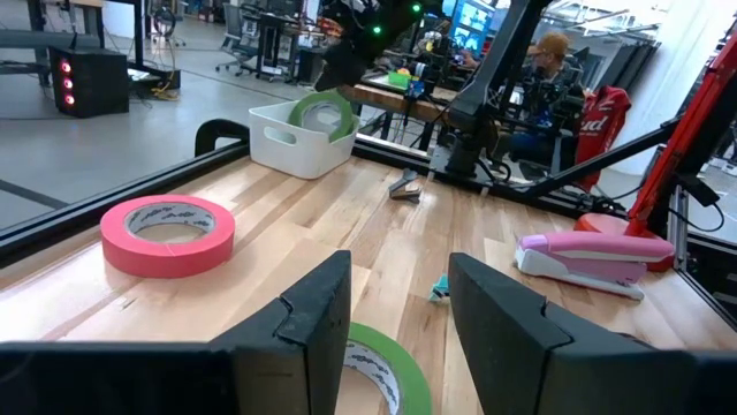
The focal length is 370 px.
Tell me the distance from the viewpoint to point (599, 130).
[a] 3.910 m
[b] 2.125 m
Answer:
b
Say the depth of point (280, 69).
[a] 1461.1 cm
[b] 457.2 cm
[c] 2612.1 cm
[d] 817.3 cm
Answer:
b
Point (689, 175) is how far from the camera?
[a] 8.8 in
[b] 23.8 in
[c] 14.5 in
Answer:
b
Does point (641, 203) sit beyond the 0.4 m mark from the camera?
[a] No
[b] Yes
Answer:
b
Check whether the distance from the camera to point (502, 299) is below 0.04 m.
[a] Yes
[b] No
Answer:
b
